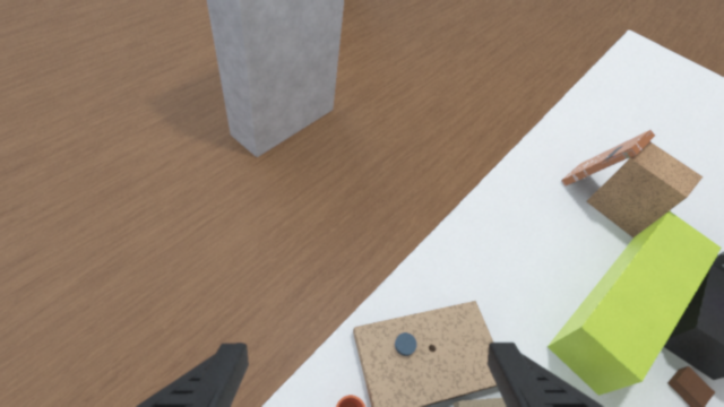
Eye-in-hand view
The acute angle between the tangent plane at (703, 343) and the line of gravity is 0°.
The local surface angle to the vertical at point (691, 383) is 90°.
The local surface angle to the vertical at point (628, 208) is 0°.
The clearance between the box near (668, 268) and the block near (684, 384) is 5 cm.
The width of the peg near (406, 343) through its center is 2 cm.
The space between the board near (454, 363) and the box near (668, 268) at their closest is 7 cm.
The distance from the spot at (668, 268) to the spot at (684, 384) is 13 cm.
